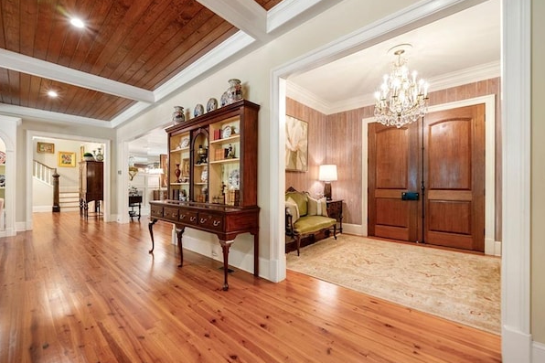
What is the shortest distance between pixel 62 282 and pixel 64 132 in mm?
5321

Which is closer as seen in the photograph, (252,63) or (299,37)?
(299,37)

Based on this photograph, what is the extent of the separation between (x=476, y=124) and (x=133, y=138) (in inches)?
284

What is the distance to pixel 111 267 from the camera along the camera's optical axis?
2999 mm

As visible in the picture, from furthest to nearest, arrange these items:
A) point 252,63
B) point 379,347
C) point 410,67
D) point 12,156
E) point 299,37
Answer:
point 12,156 > point 410,67 > point 252,63 > point 299,37 > point 379,347

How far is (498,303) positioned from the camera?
6.93 feet

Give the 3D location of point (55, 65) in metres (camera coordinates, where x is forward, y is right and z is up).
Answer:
(3.48, -3.18, 1.70)

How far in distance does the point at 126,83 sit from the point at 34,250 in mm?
3088

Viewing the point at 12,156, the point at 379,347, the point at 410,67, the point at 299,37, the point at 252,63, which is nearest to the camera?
the point at 379,347

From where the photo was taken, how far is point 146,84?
13.8 feet

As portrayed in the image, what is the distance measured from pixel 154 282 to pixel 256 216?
1.32 m

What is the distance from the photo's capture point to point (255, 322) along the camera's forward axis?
72.3 inches

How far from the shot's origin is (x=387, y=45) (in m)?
3.09

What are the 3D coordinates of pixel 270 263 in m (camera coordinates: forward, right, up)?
(2.64, -0.02, -0.92)

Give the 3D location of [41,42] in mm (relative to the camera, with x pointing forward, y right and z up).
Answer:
(2936, -2851, 1715)

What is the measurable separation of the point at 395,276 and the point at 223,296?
1.95m

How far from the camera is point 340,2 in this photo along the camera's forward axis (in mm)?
2121

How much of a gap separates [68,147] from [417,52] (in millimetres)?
12151

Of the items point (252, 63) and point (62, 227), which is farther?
point (62, 227)

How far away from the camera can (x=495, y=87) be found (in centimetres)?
375

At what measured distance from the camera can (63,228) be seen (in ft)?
18.4

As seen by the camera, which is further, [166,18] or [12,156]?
[12,156]

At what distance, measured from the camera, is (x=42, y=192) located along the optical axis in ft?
29.1
